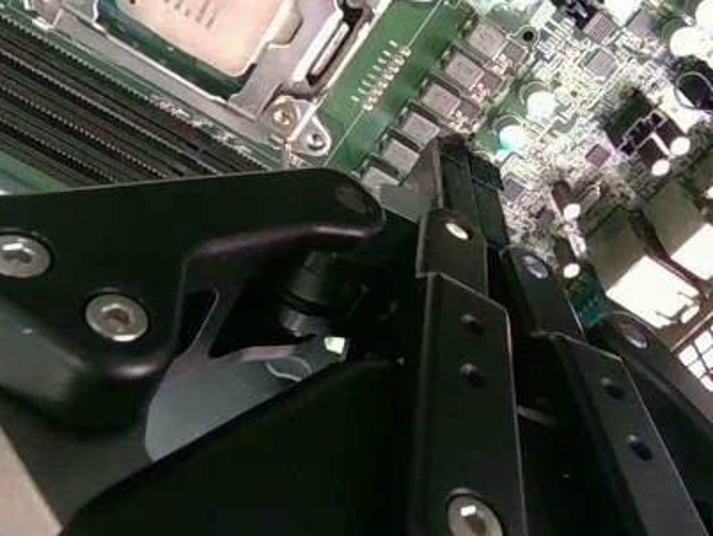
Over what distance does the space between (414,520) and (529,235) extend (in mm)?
170

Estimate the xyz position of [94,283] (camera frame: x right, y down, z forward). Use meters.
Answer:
(-0.028, 0.002, 0.077)

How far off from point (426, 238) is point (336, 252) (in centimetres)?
1.7

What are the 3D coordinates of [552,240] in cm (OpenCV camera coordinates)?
(6.3, -0.9, 22.4)

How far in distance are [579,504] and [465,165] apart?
88 millimetres

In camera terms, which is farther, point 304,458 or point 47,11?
point 47,11

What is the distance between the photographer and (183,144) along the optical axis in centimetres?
21.0

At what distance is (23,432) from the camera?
2.81 inches

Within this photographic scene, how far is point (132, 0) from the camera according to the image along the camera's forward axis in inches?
7.07

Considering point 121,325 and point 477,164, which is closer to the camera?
point 121,325

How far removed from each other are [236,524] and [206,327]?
3.8 cm

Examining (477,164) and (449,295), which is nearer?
(449,295)

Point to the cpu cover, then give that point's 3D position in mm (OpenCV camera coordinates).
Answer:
[334, 15], at (-6, -66, 180)

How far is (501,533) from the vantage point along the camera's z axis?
67 mm

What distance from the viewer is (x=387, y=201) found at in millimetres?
133

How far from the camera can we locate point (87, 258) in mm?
79

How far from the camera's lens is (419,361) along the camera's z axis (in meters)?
0.08

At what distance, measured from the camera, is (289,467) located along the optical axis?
7.3 centimetres
